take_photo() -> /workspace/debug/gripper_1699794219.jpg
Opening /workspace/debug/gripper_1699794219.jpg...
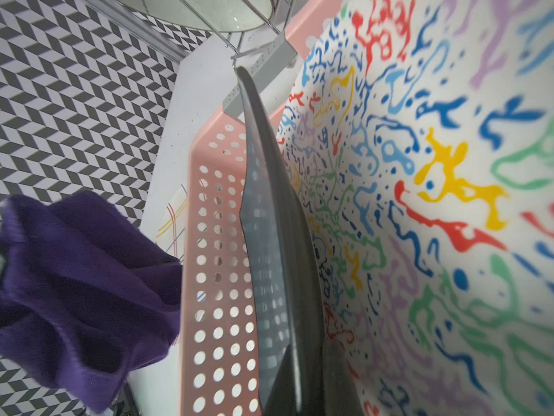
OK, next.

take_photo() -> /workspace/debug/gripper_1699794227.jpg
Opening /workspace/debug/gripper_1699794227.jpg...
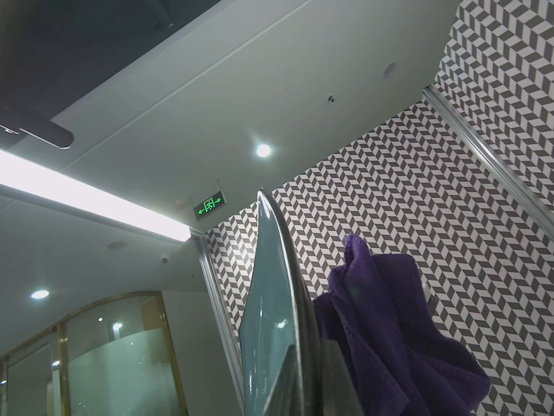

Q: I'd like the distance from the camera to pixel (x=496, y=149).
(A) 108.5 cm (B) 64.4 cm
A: B
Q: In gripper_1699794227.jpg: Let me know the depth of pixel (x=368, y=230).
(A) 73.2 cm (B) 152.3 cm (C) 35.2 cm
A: A
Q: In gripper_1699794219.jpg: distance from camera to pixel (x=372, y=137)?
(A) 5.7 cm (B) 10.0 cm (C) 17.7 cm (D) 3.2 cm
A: B
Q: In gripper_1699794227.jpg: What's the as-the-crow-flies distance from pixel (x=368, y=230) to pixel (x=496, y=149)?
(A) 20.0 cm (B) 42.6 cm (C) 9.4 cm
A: B
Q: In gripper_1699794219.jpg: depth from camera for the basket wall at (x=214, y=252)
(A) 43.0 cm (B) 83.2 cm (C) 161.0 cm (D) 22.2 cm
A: D
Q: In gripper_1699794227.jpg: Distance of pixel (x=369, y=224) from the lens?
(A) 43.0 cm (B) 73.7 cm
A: B
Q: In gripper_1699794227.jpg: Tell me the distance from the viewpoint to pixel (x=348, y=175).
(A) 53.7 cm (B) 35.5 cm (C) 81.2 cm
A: C
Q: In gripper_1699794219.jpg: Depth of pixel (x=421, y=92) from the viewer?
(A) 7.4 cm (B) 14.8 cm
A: A
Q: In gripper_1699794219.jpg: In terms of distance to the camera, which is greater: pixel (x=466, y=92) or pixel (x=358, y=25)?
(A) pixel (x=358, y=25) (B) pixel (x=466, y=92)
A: A
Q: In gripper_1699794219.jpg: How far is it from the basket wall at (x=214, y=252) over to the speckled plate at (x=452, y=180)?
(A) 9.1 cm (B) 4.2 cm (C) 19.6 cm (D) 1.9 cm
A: C
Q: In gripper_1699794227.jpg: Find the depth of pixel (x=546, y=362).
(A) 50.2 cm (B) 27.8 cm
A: A
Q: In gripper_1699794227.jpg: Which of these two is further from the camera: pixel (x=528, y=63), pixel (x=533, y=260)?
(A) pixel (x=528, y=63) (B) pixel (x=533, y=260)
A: B
